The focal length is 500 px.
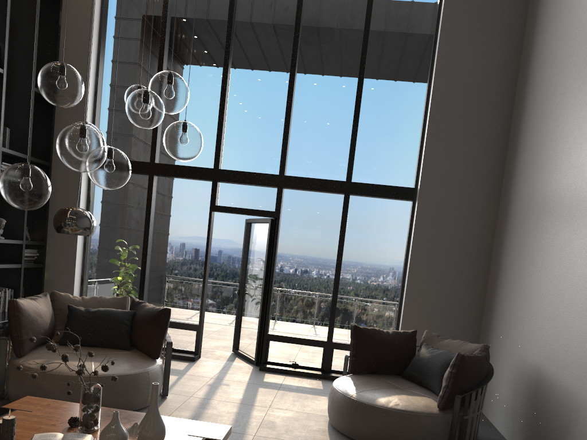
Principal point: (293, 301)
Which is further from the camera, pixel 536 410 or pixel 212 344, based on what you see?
pixel 212 344

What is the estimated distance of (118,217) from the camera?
22.2 ft

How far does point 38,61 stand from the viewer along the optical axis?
6.39 m

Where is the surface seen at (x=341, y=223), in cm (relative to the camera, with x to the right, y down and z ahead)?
(61, -99, 636)

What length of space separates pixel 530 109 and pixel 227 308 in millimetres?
7658

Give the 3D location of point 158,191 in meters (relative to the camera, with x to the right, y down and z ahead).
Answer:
(-1.80, -1.47, 6.68)

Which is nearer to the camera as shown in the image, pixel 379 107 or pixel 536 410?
pixel 536 410

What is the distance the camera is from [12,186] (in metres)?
2.47

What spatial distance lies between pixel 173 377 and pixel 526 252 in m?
3.95

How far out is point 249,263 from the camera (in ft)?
23.5

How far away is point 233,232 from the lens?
24270mm

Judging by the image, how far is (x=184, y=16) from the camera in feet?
21.2

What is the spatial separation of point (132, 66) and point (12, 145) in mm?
1826

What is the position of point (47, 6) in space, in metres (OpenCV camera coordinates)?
(-3.10, -3.72, 6.32)

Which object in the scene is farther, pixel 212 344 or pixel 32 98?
pixel 212 344

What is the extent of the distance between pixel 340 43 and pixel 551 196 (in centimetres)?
341

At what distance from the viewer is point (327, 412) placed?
5043 mm

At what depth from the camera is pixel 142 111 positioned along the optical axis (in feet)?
7.88

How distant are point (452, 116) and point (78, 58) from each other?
4.72 meters

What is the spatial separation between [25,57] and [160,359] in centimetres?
407

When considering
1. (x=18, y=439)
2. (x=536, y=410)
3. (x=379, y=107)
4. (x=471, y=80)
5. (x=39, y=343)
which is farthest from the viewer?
(x=379, y=107)

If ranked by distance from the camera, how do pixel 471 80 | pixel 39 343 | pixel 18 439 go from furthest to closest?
pixel 471 80 > pixel 39 343 > pixel 18 439

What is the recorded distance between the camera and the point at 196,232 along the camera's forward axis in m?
6.67
